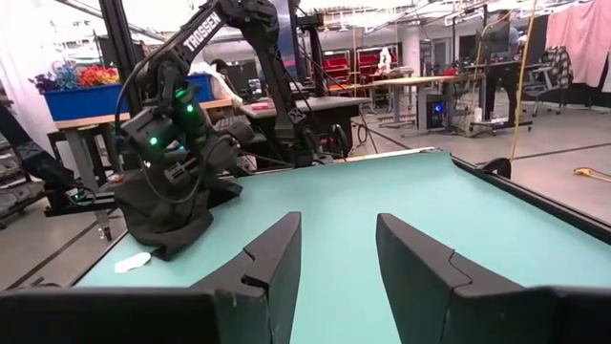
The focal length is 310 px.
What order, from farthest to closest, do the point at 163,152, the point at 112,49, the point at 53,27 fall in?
the point at 53,27 > the point at 112,49 > the point at 163,152

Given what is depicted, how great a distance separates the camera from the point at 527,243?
1.298 ft

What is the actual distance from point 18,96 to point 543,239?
14.858 feet

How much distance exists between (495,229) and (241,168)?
22.38 inches

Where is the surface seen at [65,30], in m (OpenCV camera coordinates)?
(-2.823, -1.651, 3.535)

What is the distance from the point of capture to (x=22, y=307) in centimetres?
3.4

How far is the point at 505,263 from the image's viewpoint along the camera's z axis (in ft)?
1.193

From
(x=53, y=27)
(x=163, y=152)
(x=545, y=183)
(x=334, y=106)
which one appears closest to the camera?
(x=163, y=152)

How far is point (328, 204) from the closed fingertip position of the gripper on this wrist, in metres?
0.454

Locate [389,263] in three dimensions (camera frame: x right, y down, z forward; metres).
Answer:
(0.023, 0.026, 0.090)

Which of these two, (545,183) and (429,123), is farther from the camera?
(429,123)

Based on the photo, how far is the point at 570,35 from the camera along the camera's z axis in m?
4.009

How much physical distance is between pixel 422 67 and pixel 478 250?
15.186 feet

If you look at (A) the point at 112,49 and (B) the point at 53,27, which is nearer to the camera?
(A) the point at 112,49

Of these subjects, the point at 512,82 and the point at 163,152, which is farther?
the point at 512,82

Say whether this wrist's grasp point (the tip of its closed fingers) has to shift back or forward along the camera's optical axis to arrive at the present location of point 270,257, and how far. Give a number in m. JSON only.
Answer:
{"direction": "back", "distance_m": 0.038}

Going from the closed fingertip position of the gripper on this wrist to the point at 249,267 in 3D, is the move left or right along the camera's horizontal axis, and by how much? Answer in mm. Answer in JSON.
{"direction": "left", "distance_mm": 23}

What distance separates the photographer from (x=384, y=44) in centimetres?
450.9

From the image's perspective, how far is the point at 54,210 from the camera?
845 mm

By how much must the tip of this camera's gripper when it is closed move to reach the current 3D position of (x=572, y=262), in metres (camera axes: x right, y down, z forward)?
(0.294, 0.085, 0.245)

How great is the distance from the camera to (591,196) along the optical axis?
2.208 metres

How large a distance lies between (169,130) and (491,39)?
15.377 ft

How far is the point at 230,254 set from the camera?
1.423 feet

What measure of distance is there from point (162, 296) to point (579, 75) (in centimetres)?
553.2

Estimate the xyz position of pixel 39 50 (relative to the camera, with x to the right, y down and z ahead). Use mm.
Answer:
(-3005, -1366, 3407)

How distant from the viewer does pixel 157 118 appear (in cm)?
48.4

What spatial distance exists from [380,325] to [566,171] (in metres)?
3.204
